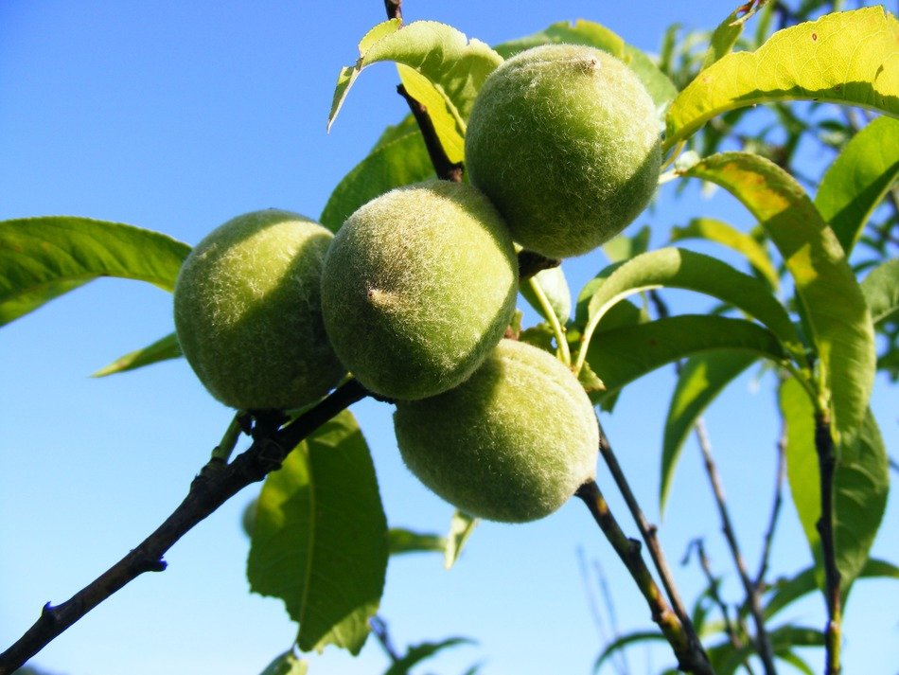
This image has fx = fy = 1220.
<question>I want to know how far point <406, 367> is from the unripe peach at <564, 147>. In mm, please.</question>
<answer>About 50 mm</answer>
<question>I want to know how far the green peach at <418, 289> is from the green leaf at <810, 279>. In mm, please.</question>
<answer>About 111 mm</answer>
<question>I want to know how far the fruit cluster at <440, 287> is from the thin twig at <735, 552>. In mm, please.</question>
<answer>About 179 mm</answer>
<question>I want to know how far point <286, 244> is from point <709, 329>. In mm, please.</question>
<answer>About 118 mm</answer>
<question>What is the distance between the camera and the unripe peach at <564, 147>? In mm, please.</question>
<answer>About 225 mm</answer>
<question>How far back from the lens is the thin twig at <735, 552>? In mm, please.</question>
<answer>About 358 mm</answer>
